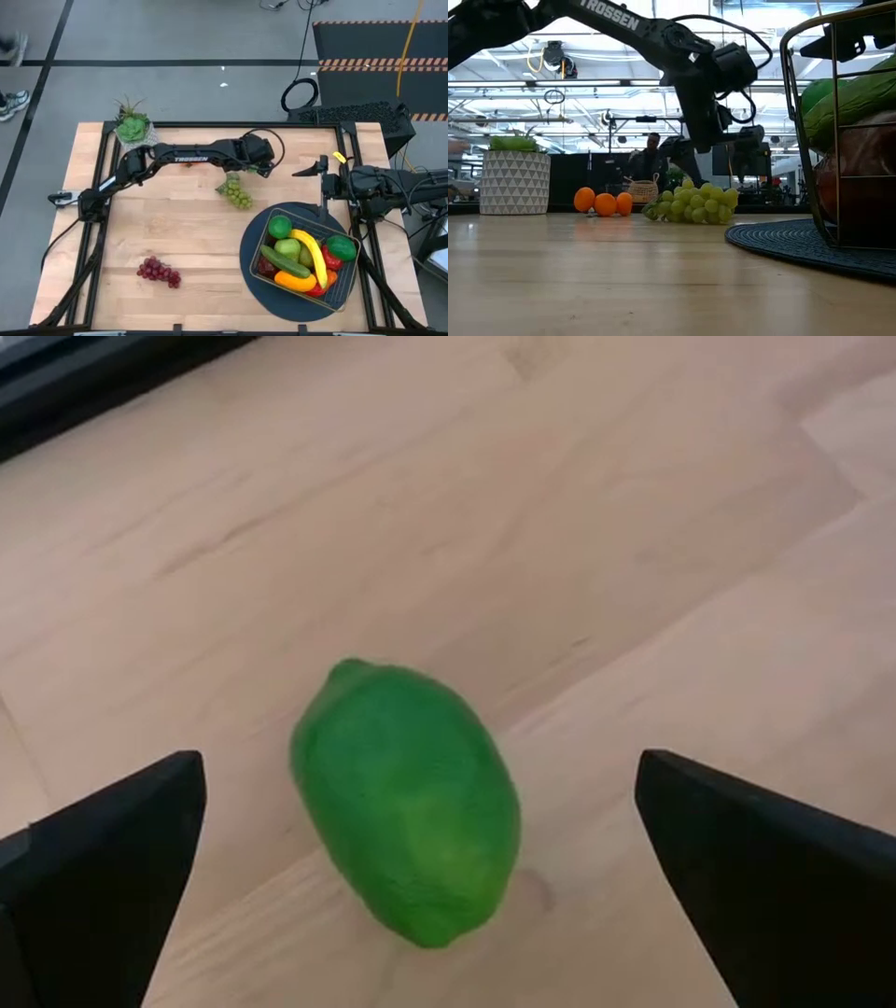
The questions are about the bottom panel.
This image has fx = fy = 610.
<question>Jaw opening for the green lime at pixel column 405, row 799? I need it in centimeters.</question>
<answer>Around 4.3 cm, I'd say.</answer>
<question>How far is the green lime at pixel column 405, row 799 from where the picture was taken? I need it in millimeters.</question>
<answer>It's about 120 mm away.</answer>
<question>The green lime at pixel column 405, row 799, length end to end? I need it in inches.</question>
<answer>close to 2.5 in</answer>
